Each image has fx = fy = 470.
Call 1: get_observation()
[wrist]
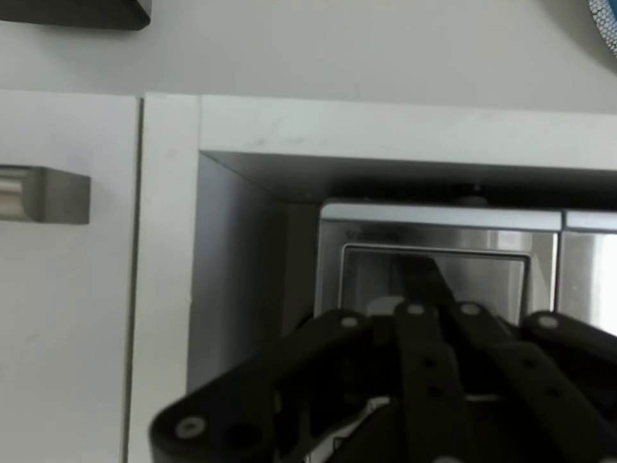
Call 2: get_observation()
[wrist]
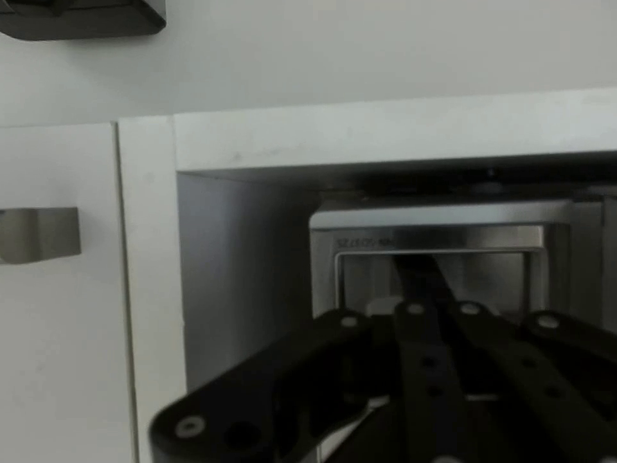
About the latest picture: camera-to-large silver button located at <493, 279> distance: 15 cm
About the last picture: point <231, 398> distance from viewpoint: 9 cm
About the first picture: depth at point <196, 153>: 16 cm
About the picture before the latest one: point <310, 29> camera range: 52 cm
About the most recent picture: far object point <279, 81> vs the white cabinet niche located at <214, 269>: point <279, 81>
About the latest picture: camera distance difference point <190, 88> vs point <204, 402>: 45 cm
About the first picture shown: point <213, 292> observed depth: 19 cm
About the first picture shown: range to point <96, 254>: 17 cm
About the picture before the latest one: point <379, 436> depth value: 8 cm
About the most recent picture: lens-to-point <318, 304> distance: 16 cm
